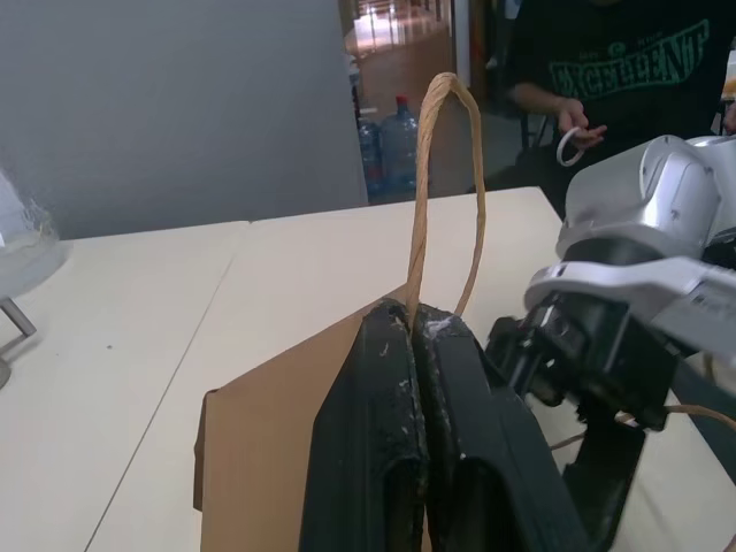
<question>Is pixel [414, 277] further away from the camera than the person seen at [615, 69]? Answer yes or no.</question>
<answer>no</answer>
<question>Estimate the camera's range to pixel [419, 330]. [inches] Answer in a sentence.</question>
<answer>The distance from the camera to pixel [419, 330] is 3.2 in.</answer>
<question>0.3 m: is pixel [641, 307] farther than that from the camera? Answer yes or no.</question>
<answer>no</answer>
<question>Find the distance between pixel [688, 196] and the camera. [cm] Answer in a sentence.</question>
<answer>Pixel [688, 196] is at a depth of 19.4 cm.</answer>
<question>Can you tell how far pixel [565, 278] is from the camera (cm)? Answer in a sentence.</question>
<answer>Relative to the camera, pixel [565, 278] sits at a depth of 18.0 cm.</answer>
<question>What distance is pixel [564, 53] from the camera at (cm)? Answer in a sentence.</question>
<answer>From the viewpoint of this photo, pixel [564, 53] is 95.1 cm away.</answer>
